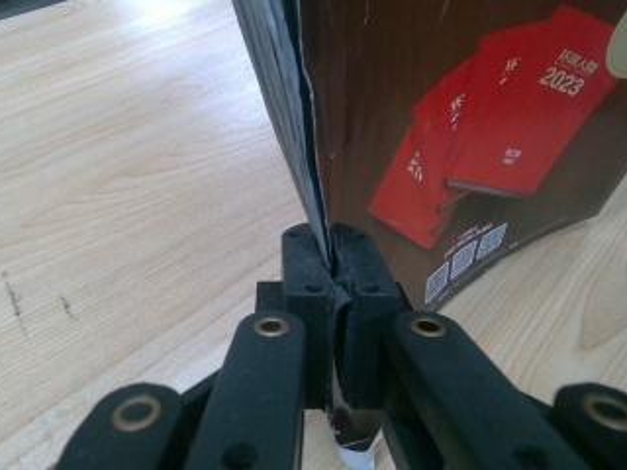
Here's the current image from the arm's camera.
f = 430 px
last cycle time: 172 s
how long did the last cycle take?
172 s
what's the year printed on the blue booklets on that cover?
The booklets pictured are red, not blue, and the year on them is 2023.
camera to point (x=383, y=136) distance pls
107 mm
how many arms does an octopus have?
eight
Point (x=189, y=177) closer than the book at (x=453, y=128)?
no
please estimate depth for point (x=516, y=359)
211 mm
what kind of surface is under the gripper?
light wood-grain surface
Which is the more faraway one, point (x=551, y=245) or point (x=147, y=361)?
point (x=551, y=245)
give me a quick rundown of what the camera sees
A black gripper is pinching what looks like a magazine between its two jaws. The visible cover is dark brown with a picture of red booklets and a few QR codes. Below it is a pale wood-grain surface.
